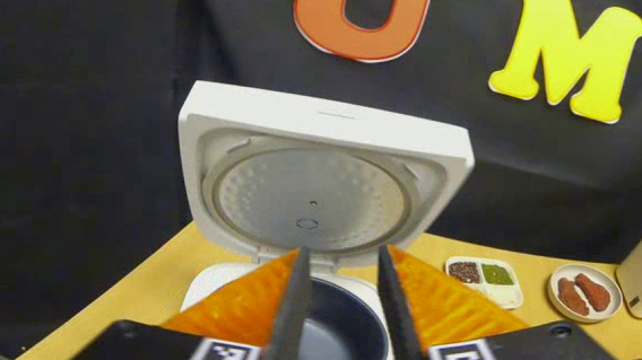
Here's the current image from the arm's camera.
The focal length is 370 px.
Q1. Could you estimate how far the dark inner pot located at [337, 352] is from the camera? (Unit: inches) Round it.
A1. I'd say 16 in.

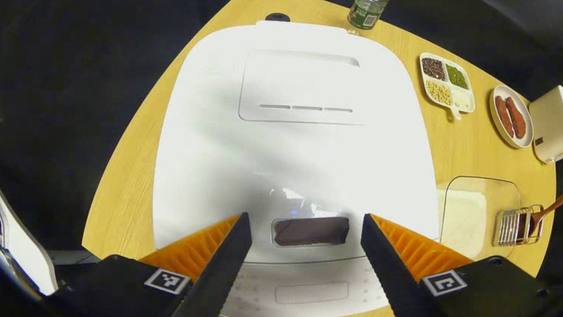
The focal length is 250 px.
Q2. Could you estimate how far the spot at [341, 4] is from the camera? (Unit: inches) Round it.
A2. I'd say 19 in.

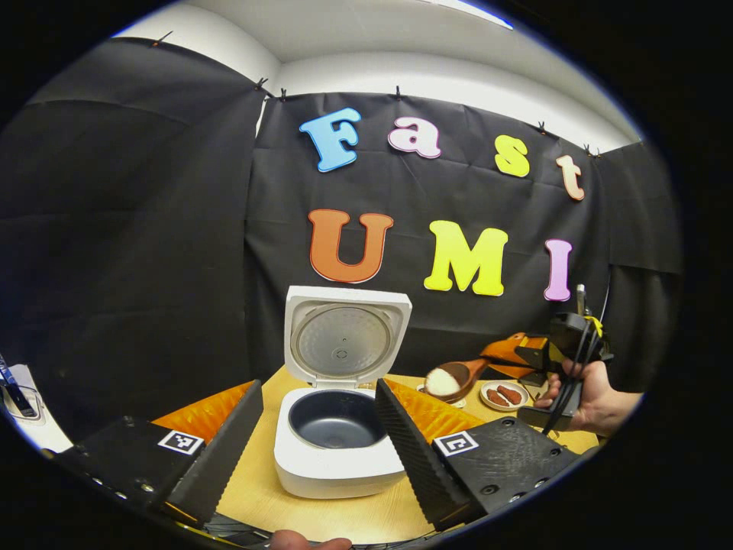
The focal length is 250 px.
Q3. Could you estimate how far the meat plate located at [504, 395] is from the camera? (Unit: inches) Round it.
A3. I'd say 25 in.

